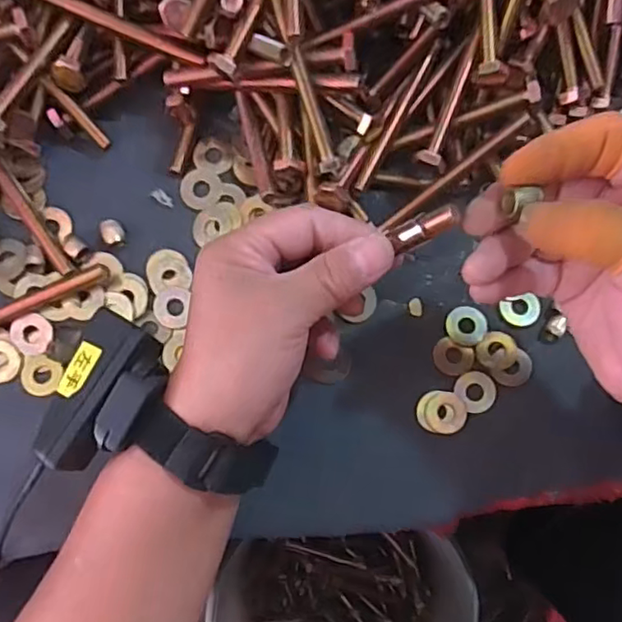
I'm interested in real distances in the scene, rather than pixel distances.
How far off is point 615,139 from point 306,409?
19.7 centimetres

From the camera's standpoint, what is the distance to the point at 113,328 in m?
0.264

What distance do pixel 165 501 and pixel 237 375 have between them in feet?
0.204

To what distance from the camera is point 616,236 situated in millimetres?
225

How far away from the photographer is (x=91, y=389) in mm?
255

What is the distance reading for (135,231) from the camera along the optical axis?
14.77 inches

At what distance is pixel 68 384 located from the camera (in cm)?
25.6

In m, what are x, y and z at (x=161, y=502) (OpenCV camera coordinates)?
(-0.063, 0.083, 0.244)

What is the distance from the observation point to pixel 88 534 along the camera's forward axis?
0.829ft

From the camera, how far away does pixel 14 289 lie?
0.368 m

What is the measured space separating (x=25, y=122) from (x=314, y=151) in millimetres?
162

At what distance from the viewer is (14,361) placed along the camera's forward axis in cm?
35.7

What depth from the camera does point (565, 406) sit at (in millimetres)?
336

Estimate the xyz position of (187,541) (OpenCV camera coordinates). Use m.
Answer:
(-0.055, 0.105, 0.253)

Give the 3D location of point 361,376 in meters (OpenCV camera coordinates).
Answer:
(0.031, 0.042, 0.342)

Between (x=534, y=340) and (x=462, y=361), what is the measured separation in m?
0.046

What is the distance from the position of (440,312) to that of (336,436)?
0.322 feet

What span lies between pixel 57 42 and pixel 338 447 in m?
0.270
